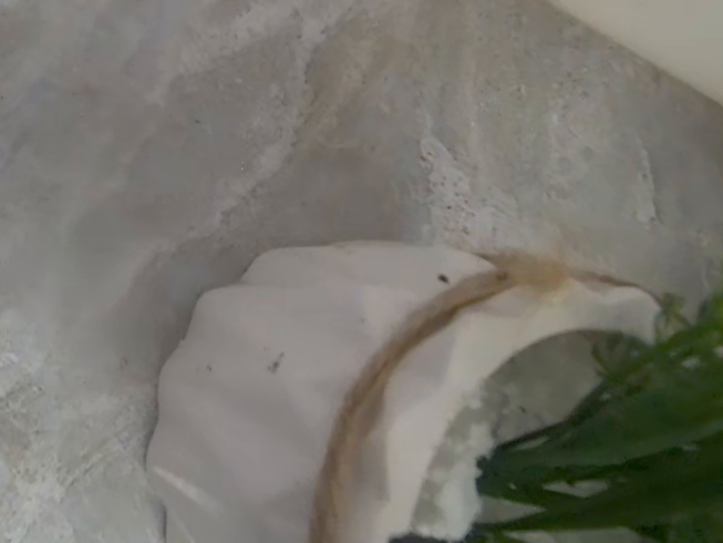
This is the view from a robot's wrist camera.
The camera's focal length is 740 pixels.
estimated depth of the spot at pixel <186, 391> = 161 millimeters.
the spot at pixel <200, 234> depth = 179 millimeters.
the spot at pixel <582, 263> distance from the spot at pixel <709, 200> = 56 millimeters.
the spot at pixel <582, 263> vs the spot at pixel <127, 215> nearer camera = The spot at pixel <127, 215>.
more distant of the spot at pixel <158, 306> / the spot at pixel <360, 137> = The spot at pixel <360, 137>.
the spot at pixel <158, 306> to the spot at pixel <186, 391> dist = 23 millimeters.
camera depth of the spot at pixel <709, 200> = 278 millimeters.
